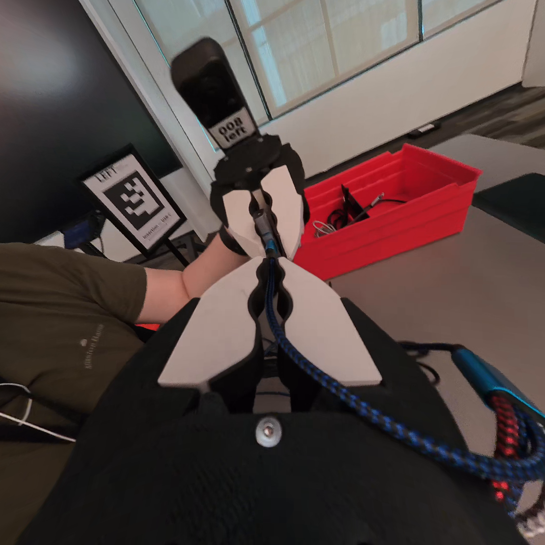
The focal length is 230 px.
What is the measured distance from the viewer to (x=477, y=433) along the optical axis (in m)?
0.21

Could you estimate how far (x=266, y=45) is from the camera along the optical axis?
2.15m

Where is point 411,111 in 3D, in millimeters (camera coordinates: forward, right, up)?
(2431, 1474, 1710)

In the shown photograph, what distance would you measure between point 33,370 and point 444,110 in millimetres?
3540

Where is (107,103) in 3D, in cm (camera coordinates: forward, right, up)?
(110.7, -80.0, 81.8)

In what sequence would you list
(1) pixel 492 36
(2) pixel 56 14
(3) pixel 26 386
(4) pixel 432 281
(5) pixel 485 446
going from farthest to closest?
(1) pixel 492 36, (2) pixel 56 14, (4) pixel 432 281, (3) pixel 26 386, (5) pixel 485 446

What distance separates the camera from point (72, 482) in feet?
0.15

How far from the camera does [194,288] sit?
1.462ft

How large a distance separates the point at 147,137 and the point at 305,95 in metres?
1.92

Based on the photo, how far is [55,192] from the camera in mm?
1345

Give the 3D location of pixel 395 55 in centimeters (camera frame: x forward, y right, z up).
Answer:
(219.4, 117.8, 207.9)

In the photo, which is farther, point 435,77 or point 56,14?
point 435,77

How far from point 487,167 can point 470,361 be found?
1.991 feet

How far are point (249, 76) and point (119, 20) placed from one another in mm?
1140

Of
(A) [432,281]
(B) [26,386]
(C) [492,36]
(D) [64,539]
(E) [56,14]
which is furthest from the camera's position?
(C) [492,36]

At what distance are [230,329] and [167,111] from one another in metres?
2.90

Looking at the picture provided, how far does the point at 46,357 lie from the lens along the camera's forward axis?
278 millimetres

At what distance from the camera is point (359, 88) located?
7.561 ft

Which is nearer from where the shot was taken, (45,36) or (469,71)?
(45,36)

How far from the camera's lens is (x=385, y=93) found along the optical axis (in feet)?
7.64

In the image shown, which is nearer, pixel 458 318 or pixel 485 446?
pixel 485 446

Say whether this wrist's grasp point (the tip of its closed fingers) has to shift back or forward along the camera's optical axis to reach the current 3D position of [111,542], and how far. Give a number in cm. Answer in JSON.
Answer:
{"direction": "back", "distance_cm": 10.8}

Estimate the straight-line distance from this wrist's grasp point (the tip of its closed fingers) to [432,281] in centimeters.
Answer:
31.2

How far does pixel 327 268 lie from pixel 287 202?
0.25 meters

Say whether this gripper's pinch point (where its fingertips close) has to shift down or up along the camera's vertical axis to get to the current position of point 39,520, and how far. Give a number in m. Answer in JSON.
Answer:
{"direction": "down", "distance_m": 0.052}

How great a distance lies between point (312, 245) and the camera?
1.208 feet

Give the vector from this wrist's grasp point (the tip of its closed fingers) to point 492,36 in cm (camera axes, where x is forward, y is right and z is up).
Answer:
(196.5, 203.0, 217.4)
